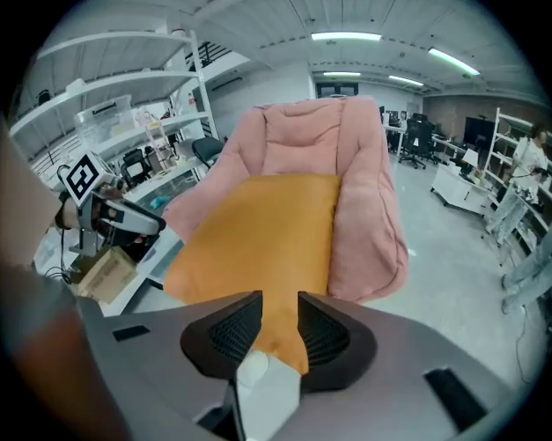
> Would you say the seat seen at <366, 172> sits under 20 cm away from the camera?
nope
> The cushion seen at <261, 234> and the point at <164, 253>: which of them is farther from the lens?
the point at <164, 253>
> How far from the camera would you say the point at <294, 259> is? Roughly is fine.
22 cm
